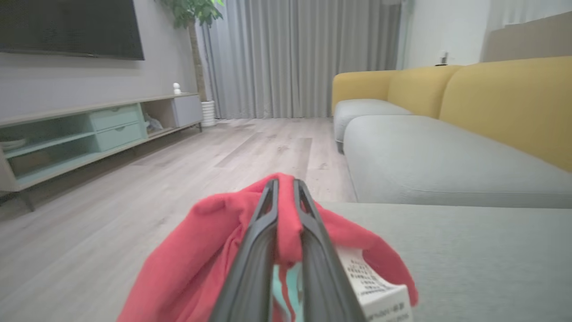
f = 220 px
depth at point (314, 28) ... 10.3 feet.
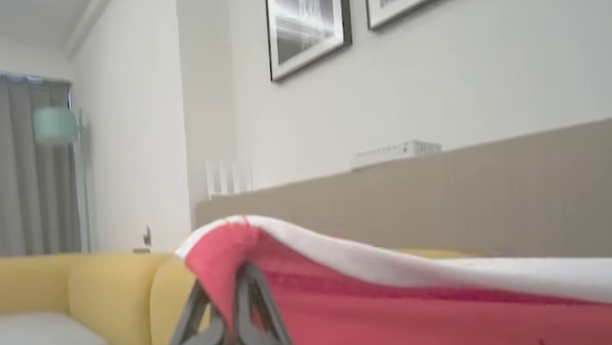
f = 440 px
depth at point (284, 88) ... 6.1 feet.
